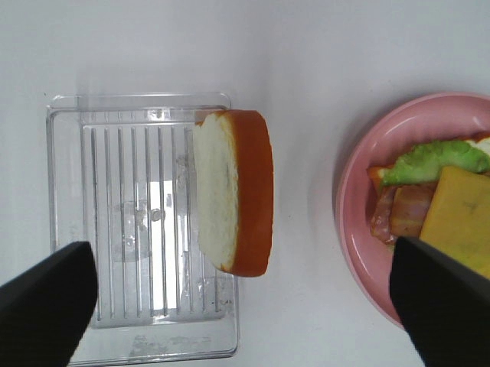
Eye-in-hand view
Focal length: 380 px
Q: Which way would a fan aimed from the cheese at (456, 225) at the slice at (232, 145) push the air, left or right as seen by the camera?
A: Left
Q: If the cheese at (456, 225) slid into the slice at (232, 145), which way would the slice at (232, 145) get knocked from the camera's view, left or right?
A: Left
Q: If the tray at (121, 154) must leave the photo by the nearest side, which way does it travel, left or right?
A: Left
